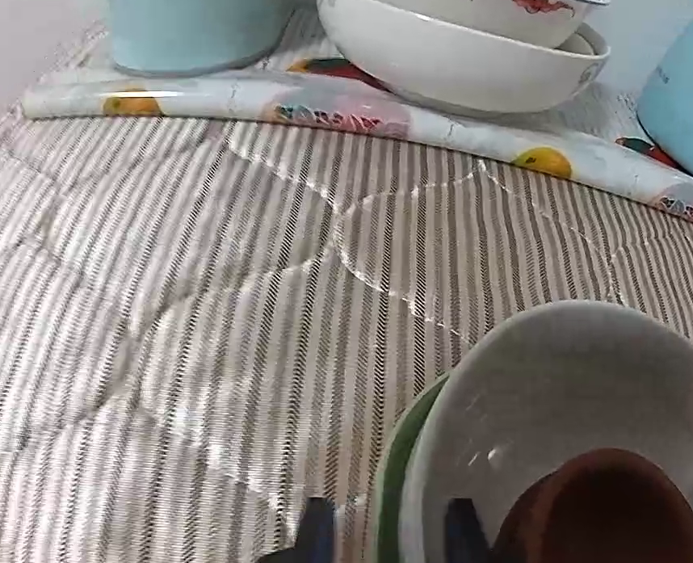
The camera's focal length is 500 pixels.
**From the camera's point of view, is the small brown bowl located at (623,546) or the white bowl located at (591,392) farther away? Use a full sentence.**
Comparing the small brown bowl located at (623,546) and the white bowl located at (591,392), the more distant object is the white bowl.

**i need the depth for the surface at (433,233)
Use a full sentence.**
Along the camera's viewing axis, the surface at (433,233) is 24 cm out.

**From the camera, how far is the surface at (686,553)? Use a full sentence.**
In this image, the depth of the surface at (686,553) is roughly 10 cm.

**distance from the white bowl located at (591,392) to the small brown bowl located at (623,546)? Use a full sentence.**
The estimated distance from the small brown bowl located at (623,546) to the white bowl located at (591,392) is 5 cm.

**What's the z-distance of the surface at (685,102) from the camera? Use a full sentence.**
The distance between the camera and the surface at (685,102) comes out to 30 cm.

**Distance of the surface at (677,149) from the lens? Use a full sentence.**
Seen from the camera, the surface at (677,149) lies at a depth of 33 cm.

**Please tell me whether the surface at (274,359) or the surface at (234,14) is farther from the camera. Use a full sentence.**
Of the two, the surface at (274,359) and the surface at (234,14), the farther is the surface at (234,14).

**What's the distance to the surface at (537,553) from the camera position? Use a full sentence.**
The range from the camera to the surface at (537,553) is 9 cm.

